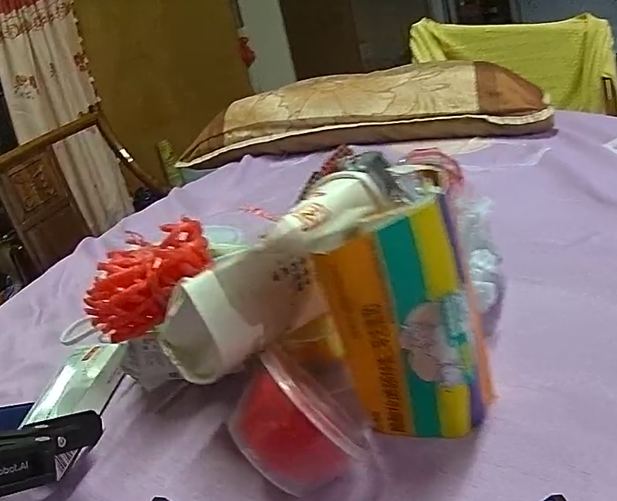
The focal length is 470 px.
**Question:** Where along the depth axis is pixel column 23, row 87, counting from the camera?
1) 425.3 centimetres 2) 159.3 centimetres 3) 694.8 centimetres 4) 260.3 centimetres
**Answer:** 2

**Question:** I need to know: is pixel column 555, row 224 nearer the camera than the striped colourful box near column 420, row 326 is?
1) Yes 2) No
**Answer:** 2

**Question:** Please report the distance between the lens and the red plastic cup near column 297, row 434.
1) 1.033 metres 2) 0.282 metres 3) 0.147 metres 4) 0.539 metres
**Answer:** 3

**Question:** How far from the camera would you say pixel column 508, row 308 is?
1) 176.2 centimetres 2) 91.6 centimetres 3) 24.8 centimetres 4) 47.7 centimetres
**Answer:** 3

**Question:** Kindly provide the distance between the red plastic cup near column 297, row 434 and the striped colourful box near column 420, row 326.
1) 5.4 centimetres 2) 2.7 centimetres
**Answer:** 1

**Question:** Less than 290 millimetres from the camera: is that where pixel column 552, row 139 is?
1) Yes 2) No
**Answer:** 2

